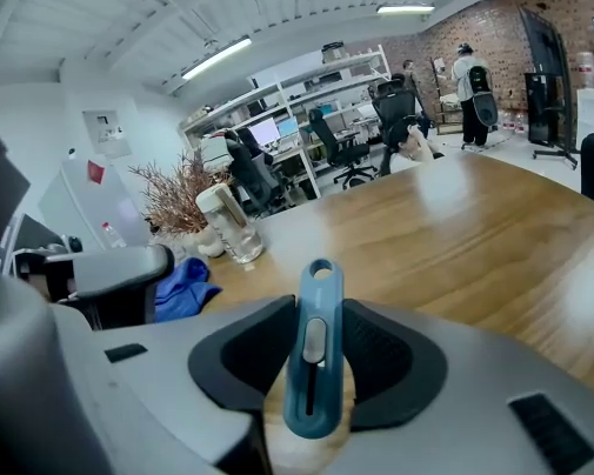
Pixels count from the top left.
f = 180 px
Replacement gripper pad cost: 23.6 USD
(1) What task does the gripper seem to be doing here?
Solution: Holding a blue box cutter over a table
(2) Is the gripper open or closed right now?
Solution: Closed on an object
(3) From the camera's point of view, is the point at <297, 162> or the utility knife located at <313, 359> farther away?
Solution: point at <297, 162>
(4) How far is the point at <329, 85> from me, looking through this camera in inches?
Solution: 92.8
(5) Find the real distance, not the image one, between the point at <308, 181> and the utility knife located at <313, 359>. (Unit: inches)
Solution: 98.0
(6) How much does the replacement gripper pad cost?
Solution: The replacement gripper pad costs 23.6 USD.
(7) The point at <308, 181> is how far from the camera in inches?
Solution: 95.6
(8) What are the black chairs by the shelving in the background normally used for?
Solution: They're for sitting on while working at a desk.
